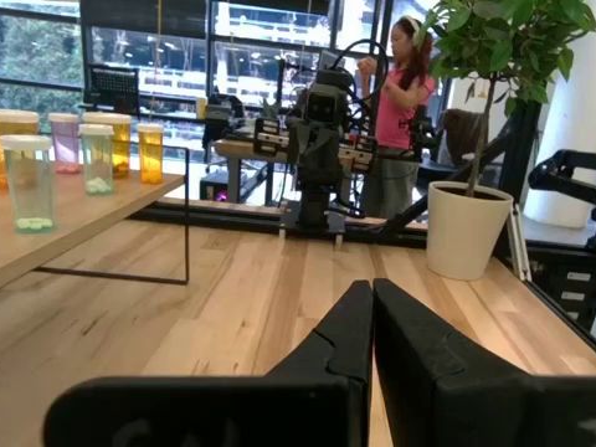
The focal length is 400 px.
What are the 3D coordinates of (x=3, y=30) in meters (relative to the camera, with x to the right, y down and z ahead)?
(-2.921, -1.923, 4.263)

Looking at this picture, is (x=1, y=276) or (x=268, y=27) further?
(x=268, y=27)

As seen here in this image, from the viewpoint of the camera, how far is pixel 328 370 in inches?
2.35

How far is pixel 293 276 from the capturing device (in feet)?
1.975

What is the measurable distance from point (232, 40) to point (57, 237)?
14.326 feet

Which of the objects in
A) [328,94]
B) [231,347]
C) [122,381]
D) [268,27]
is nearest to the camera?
[122,381]

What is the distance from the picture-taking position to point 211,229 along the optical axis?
773 mm

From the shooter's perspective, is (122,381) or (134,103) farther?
(134,103)

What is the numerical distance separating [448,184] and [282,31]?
13.021ft

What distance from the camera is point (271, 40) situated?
13.672 feet

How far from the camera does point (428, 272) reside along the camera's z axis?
25.63 inches

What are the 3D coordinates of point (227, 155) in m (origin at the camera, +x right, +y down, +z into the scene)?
(-0.353, -0.347, 2.105)

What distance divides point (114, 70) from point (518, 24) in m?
4.416

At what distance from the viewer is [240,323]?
18.40 inches

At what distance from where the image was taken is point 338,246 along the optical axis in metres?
0.737

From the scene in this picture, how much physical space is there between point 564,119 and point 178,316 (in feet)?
13.711

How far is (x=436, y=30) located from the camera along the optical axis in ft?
1.778
